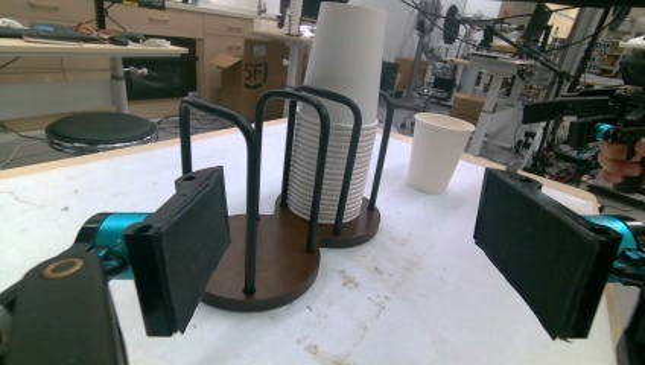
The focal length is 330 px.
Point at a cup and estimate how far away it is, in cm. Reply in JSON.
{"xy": [441, 133], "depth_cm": 39.4}
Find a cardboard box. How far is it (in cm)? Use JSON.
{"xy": [254, 72], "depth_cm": 245.1}
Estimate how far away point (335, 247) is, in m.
0.290
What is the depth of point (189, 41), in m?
2.445
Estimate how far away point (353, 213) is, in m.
0.315
